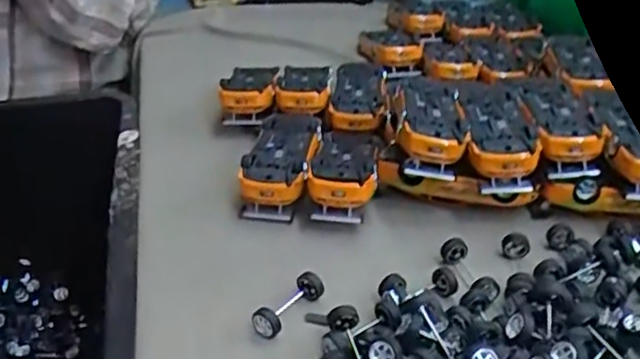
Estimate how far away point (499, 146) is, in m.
0.546
